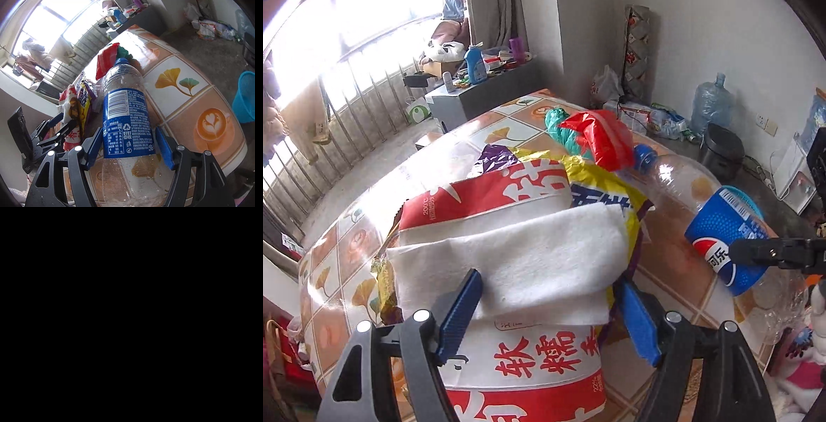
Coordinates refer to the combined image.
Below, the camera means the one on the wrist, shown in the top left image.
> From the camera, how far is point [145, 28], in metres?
Roughly 0.833 metres from the viewpoint.
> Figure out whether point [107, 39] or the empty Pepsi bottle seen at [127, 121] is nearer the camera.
It looks like the empty Pepsi bottle seen at [127, 121] is nearer.
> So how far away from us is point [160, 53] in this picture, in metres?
0.190 metres or so.
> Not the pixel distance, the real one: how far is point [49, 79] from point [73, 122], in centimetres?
The distance is about 280.4 centimetres.
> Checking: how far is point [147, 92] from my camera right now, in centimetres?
It's 17.3 centimetres away.
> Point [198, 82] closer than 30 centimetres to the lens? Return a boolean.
true
